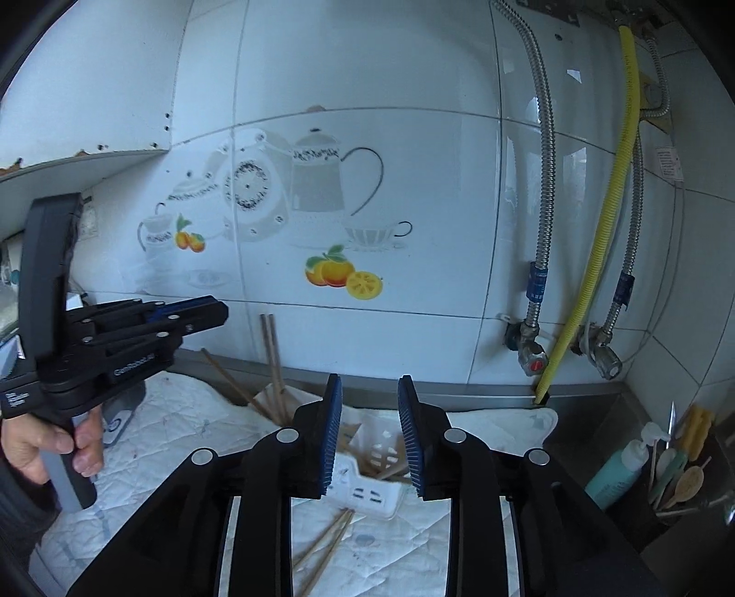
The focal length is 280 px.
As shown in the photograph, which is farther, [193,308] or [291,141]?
[291,141]

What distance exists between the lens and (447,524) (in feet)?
0.928

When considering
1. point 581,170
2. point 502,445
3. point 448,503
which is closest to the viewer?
point 581,170

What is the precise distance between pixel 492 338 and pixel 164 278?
529 millimetres

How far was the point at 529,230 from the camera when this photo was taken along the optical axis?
0.941ft

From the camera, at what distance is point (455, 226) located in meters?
0.302

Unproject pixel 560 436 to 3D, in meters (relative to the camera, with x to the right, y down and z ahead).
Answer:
(0.344, 0.221, 0.378)

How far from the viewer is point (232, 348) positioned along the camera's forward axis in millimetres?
432

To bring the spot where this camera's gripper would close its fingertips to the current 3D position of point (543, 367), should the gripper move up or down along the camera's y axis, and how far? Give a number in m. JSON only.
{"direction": "down", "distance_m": 0.028}

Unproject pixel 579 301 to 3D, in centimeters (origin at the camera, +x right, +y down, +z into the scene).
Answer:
(27.0, -1.4, 28.4)

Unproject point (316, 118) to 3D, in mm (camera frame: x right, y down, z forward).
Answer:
(-58, -225, 269)

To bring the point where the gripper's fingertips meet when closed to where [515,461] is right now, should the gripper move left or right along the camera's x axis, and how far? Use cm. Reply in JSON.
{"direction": "right", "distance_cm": 4.4}

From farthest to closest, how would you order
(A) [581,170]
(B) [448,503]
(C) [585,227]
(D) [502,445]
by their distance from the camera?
(D) [502,445] > (B) [448,503] > (C) [585,227] > (A) [581,170]

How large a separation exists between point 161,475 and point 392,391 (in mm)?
403

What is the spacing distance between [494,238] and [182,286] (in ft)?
1.527

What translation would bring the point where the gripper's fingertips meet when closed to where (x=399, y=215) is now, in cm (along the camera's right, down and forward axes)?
(3.6, -14.6, 17.8)

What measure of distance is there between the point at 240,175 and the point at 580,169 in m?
0.432

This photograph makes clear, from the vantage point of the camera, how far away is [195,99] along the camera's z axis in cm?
26.1

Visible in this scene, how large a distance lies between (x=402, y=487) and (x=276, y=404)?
0.182 metres

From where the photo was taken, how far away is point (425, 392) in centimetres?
38.4

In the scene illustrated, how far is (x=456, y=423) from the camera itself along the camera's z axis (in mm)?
371

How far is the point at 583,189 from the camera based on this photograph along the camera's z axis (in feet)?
0.814

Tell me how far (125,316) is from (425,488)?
0.678 ft

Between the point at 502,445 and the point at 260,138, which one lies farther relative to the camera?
the point at 502,445

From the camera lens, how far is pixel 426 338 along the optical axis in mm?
369

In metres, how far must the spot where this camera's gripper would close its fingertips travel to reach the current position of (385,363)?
0.270

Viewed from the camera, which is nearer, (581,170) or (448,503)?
(581,170)
